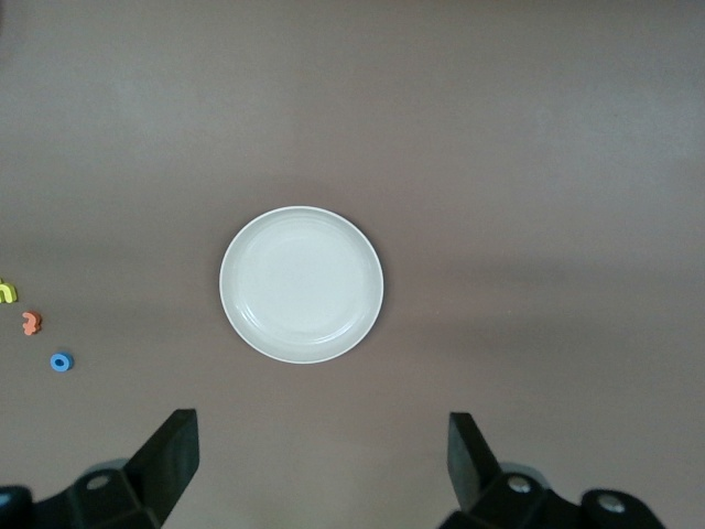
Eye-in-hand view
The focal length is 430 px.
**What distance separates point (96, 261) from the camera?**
53.7 centimeters

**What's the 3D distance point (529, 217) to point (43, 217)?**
60.2 centimeters

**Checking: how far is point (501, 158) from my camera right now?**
50.9 centimeters

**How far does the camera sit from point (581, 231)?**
52.9 centimeters

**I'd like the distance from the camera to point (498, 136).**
50.4 centimeters

